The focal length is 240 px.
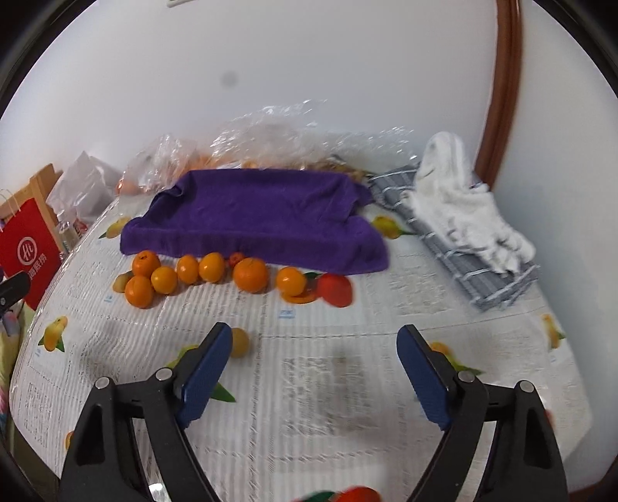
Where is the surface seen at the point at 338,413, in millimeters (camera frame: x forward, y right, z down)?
(170, 21, 127)

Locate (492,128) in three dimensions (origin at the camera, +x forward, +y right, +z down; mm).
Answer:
(418, 471, -355)

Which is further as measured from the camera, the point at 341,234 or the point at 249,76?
the point at 249,76

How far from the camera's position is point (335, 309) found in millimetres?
252

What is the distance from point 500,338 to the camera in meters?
0.220

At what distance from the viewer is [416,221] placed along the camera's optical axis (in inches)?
13.48

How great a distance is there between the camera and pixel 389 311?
25.2 centimetres

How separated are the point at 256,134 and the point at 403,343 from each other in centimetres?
50.1

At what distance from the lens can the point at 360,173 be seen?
47.4 centimetres

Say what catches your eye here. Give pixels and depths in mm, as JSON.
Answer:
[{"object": "redder fruit", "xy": [335, 289], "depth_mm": 271}, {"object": "purple towel", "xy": [255, 216], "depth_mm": 363}, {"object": "white cloth", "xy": [463, 208], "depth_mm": 299}]

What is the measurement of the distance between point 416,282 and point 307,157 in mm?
312

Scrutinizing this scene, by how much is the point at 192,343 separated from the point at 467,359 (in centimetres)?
29.1

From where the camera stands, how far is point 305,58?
37.1 centimetres

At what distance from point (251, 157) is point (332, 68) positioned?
271mm

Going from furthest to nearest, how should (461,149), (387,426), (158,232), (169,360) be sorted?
1. (461,149)
2. (158,232)
3. (169,360)
4. (387,426)

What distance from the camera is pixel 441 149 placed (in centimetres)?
33.3

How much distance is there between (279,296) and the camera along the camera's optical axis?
0.261 metres

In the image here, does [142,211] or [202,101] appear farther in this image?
[202,101]
